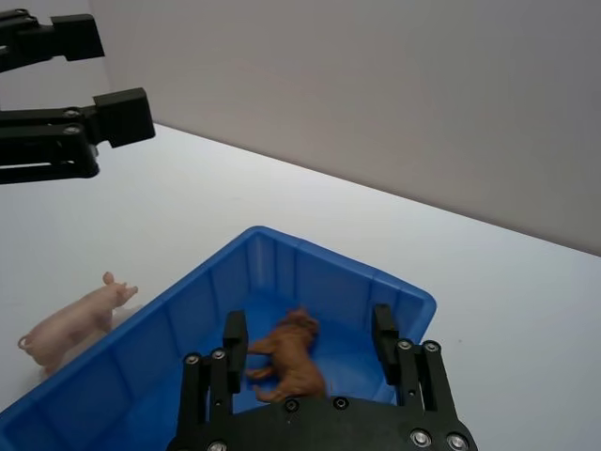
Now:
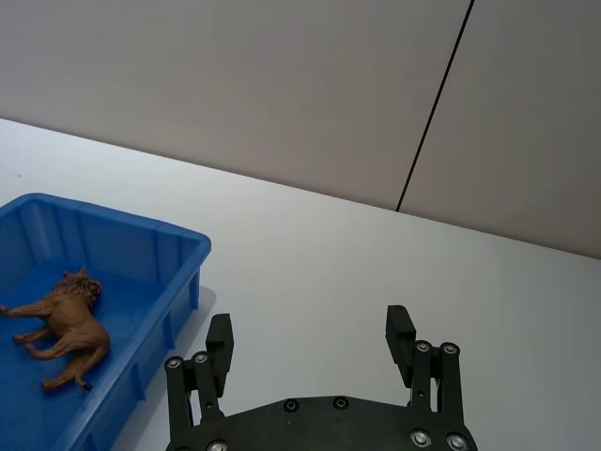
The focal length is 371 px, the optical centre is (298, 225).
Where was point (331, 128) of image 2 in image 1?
[569, 162]
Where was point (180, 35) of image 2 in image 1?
[395, 61]
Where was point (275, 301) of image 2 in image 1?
[496, 377]
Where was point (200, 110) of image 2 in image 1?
[404, 138]
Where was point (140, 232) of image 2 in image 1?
[356, 279]
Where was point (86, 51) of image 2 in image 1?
[299, 81]
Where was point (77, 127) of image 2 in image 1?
[280, 151]
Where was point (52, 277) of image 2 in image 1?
[263, 307]
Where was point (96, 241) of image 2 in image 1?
[307, 279]
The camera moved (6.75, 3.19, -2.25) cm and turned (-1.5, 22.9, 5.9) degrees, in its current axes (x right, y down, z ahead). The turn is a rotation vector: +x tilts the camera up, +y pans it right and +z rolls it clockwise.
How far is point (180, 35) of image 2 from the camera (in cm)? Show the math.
In image 1: (395, 61)
Lens distortion: small
With the camera's turn undone = (395, 61) rotated by (1.5, -22.9, -5.9) degrees = (227, 50)
Disparity in x = 227 - 180 = 47 px
Pixels from centre = 227 - 298 = -71 px
Depth = (focal length * move right - pixels from centre * move ahead) / disparity = (371 * 6.75 - (-71) * (-2.25)) / 47 = (2504.25 - 159.75) / 47 = 2344.5 / 47 = 49.9 cm
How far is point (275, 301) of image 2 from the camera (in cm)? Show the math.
In image 1: (496, 377)
Lens distortion: small
With the camera's turn undone = (496, 377) rotated by (1.5, -22.9, -5.9) degrees = (343, 337)
Disparity in x = 343 - 275 = 68 px
Pixels from centre = 343 - 298 = 45 px
Depth = (focal length * move right - pixels from centre * move ahead) / disparity = (371 * 6.75 - 45 * (-2.25)) / 68 = (2504.25 - (-101.25)) / 68 = 2605.5 / 68 = 38.3 cm
